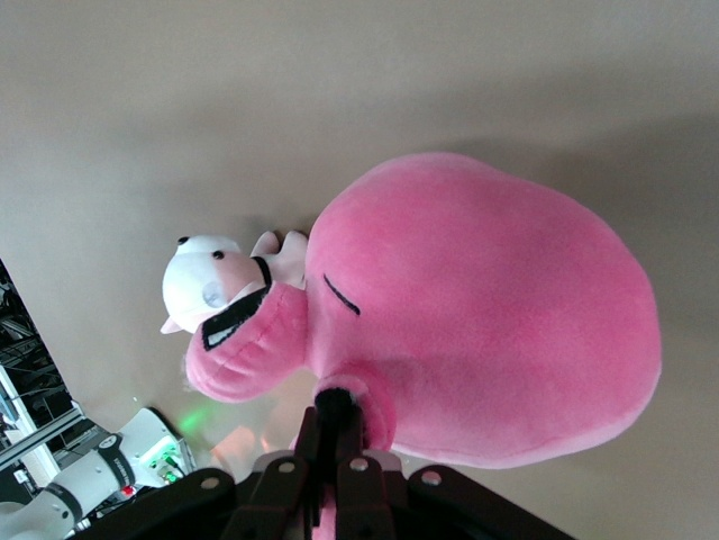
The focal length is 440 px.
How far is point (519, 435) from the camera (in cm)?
17.1
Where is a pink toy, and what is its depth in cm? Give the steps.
Location: (480, 312)
Edges: (305, 267), (657, 375)
Span in pixels = sqrt((657 - 305)**2 + (375 - 267)**2) = 368 px
True span ~ 15.6 cm
Distance = focal length * true span / span in pixels = 440 * 15.6 / 368 = 18.7 cm
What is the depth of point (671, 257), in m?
0.327
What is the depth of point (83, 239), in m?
0.924
